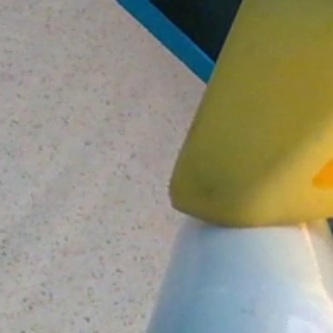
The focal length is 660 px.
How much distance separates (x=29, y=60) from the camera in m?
0.552

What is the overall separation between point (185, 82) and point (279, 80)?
0.614 metres

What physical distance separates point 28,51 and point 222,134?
502 mm

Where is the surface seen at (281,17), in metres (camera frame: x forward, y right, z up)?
(0.082, 0.015, 0.019)

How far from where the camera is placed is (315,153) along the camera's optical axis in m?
0.071

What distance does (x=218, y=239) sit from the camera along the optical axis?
70 millimetres

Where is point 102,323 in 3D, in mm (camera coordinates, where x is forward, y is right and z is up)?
(445, -41, -103)

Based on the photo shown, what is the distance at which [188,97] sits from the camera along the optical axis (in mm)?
672

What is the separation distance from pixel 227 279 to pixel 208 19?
701 millimetres

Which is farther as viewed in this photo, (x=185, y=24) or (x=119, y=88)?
(x=185, y=24)

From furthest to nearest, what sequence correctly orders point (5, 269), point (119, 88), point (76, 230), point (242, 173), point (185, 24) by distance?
point (185, 24), point (119, 88), point (76, 230), point (5, 269), point (242, 173)

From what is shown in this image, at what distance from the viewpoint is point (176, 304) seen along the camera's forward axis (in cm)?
6.3

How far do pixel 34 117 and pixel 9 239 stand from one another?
116 mm

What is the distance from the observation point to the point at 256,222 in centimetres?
7.1

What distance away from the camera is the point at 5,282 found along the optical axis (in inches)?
16.50

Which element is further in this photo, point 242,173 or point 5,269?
point 5,269

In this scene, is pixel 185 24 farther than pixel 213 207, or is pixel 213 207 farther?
pixel 185 24

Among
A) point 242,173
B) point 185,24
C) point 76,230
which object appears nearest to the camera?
point 242,173

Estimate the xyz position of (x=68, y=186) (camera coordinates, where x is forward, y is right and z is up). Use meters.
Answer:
(0.497, -0.071, -0.015)

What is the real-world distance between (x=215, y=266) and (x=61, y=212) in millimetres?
422

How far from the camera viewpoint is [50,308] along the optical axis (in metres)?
0.427

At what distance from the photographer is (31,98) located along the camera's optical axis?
0.527 metres

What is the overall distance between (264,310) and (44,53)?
535 millimetres
